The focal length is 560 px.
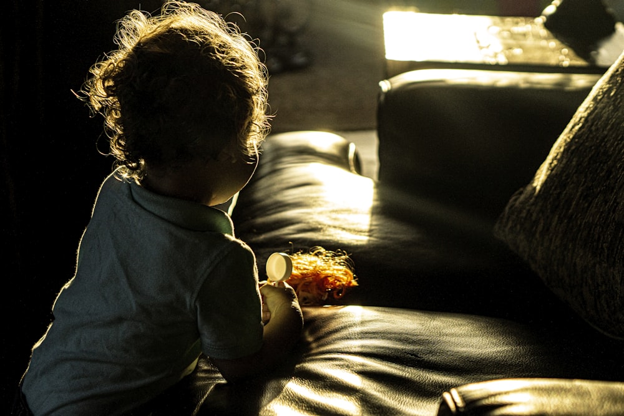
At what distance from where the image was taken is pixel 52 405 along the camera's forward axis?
2.49ft

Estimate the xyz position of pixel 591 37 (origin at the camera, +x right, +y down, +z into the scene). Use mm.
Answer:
(1017, -620, 2045)

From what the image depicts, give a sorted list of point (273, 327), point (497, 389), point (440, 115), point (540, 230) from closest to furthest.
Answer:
point (497, 389) → point (273, 327) → point (540, 230) → point (440, 115)

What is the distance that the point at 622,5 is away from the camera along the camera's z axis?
321 centimetres

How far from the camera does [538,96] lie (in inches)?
51.6

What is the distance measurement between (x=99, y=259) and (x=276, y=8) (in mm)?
3055

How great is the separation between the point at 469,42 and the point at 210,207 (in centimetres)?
154

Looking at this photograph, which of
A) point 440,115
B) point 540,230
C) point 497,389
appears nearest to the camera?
point 497,389

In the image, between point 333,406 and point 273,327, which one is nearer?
point 333,406

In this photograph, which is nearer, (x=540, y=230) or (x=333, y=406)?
(x=333, y=406)

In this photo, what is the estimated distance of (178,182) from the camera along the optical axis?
0.75m

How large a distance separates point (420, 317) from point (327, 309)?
0.16 metres

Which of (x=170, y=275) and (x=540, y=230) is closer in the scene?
(x=170, y=275)

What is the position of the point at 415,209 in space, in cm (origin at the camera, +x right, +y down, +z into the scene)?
(24, 0, 128)

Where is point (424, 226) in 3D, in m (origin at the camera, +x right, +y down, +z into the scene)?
(0.24, 0.04, 1.21)

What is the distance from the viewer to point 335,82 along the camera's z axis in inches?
136

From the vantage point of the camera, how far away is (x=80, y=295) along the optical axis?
2.55ft

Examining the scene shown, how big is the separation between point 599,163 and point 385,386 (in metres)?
0.53

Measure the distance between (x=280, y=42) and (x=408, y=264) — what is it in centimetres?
285

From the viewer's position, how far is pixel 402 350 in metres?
0.82

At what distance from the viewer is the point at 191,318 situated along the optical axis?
74 cm

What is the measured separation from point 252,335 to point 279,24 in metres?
3.12

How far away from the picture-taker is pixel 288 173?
1.41 m
